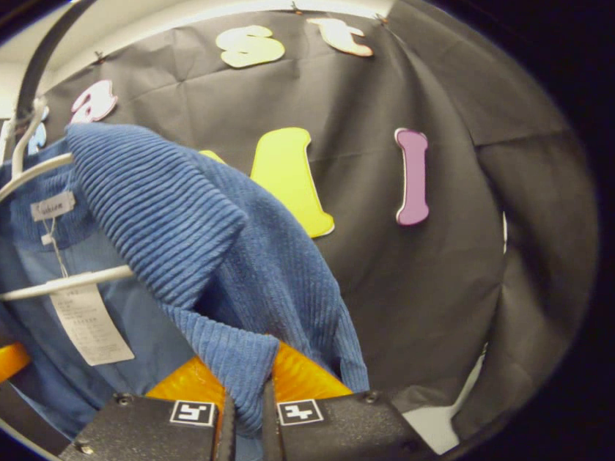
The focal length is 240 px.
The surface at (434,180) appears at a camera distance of 24.9 inches.
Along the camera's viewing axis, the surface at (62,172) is 3.6 inches out.
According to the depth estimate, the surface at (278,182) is 21.1 inches from the camera.
